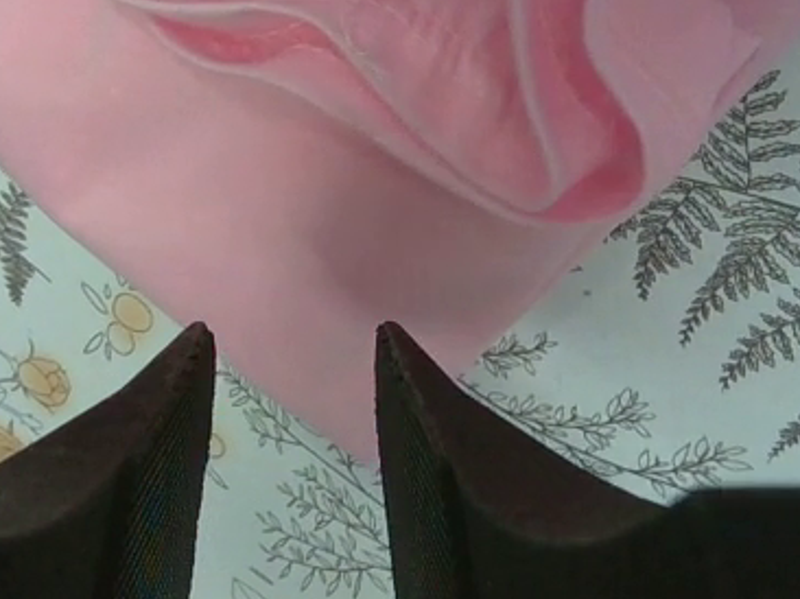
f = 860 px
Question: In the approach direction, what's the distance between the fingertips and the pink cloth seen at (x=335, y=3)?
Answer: It's 3.4cm.

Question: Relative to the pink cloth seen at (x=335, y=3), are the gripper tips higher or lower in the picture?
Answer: In the picture, the gripper tips appear lower than the pink cloth seen at (x=335, y=3).

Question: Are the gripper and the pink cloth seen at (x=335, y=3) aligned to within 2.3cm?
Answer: No

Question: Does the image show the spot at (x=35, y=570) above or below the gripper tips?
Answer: In the image, the spot at (x=35, y=570) is below the gripper tips.

